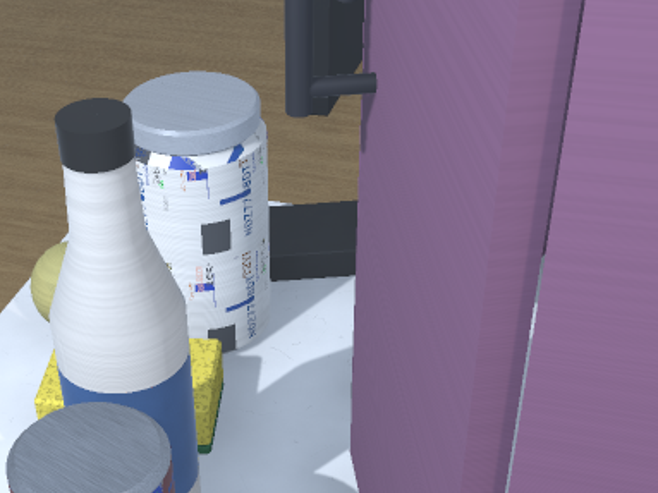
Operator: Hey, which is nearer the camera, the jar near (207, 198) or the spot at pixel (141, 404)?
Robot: The spot at pixel (141, 404)
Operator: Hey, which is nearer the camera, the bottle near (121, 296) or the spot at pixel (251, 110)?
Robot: The bottle near (121, 296)
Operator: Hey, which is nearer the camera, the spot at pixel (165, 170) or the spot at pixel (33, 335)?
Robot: The spot at pixel (165, 170)
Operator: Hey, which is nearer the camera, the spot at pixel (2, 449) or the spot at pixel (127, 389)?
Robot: The spot at pixel (127, 389)
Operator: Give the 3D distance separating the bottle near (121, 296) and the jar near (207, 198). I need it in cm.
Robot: About 16.3 cm
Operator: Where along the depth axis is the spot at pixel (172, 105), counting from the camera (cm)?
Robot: About 62.1 cm
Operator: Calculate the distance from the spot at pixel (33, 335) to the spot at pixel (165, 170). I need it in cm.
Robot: About 16.4 cm
